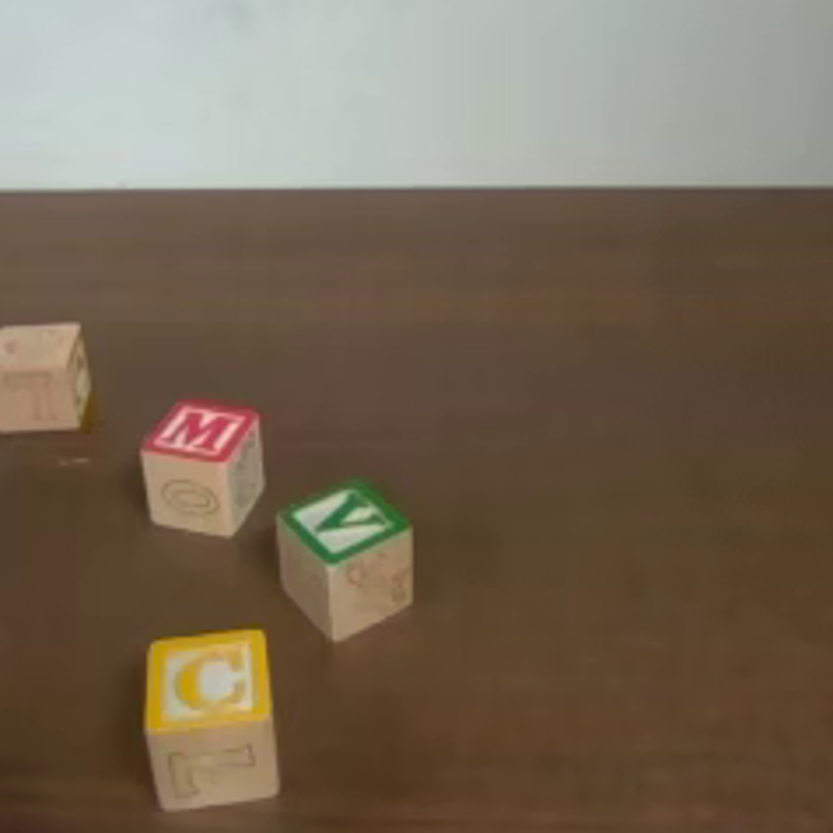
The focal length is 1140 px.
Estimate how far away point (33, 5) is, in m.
0.58
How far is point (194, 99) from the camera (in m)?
0.60
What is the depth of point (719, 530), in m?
0.38
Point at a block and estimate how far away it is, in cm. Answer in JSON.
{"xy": [215, 761], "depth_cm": 28.1}
